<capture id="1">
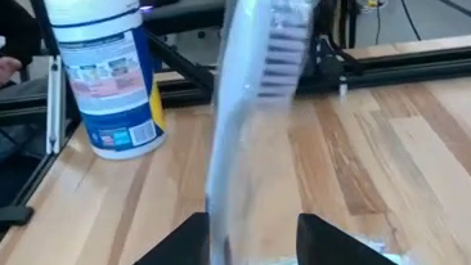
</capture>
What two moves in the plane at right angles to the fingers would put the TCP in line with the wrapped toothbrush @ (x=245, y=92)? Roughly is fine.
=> Slide 0.00m to the left and 0.04m up.
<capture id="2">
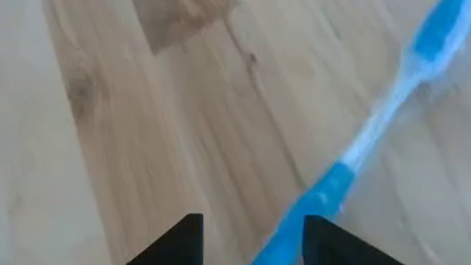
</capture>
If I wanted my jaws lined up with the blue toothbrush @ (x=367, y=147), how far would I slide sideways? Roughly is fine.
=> My estimate is 0.04m to the right.
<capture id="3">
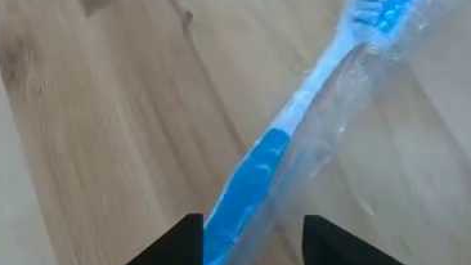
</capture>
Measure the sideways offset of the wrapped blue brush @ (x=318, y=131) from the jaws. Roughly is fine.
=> Around 0.02m to the right.
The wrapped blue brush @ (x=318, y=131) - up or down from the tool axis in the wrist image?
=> Up, in its own frame.
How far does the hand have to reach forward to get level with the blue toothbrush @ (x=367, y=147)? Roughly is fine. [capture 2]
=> Around 0.03m to go.
